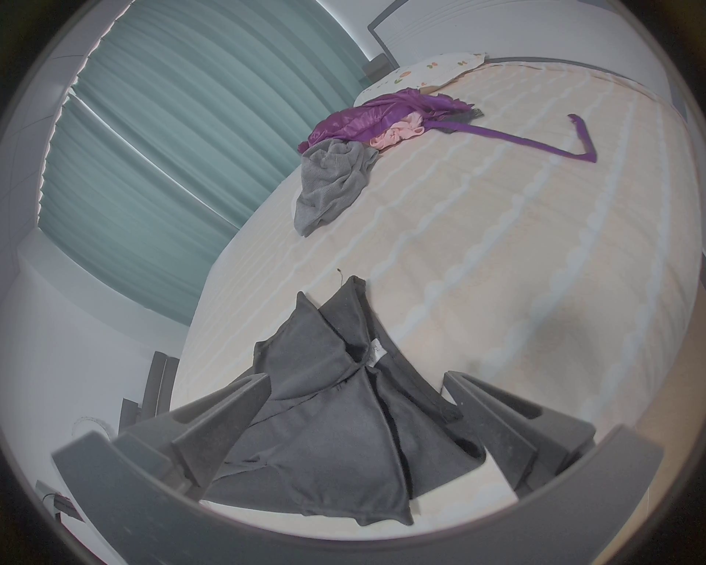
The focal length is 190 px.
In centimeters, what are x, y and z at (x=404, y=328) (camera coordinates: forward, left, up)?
(17.5, -5.0, -4.3)

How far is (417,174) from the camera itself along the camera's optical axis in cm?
27.8

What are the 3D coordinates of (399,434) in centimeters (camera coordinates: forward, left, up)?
(12.1, -3.6, -11.7)

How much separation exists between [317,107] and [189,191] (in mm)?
1198

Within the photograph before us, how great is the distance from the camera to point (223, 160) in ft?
3.631

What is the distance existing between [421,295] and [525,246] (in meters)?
0.110

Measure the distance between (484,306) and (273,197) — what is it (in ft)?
3.715

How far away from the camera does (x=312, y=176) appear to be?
1.129 feet

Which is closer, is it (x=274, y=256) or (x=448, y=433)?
(x=448, y=433)

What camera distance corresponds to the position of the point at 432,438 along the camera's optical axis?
0.105 meters

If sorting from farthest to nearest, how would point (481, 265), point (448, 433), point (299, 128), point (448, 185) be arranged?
point (299, 128) → point (448, 185) → point (481, 265) → point (448, 433)

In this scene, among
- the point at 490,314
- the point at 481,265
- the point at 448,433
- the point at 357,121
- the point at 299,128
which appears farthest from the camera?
the point at 299,128

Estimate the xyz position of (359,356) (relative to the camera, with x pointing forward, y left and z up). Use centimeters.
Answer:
(17.8, -0.6, -7.2)

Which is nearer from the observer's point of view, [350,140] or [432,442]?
[432,442]

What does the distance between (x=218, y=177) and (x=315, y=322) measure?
5.264 feet

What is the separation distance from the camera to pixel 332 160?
0.319 meters

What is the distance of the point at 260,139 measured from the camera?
110.9cm

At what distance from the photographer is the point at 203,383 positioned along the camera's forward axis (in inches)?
15.88

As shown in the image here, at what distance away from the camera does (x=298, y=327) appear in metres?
0.261

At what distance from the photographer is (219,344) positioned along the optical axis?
17.30 inches

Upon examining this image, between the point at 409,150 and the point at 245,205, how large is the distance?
147.8 centimetres

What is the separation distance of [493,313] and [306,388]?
19.7 cm

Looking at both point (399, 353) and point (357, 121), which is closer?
point (399, 353)
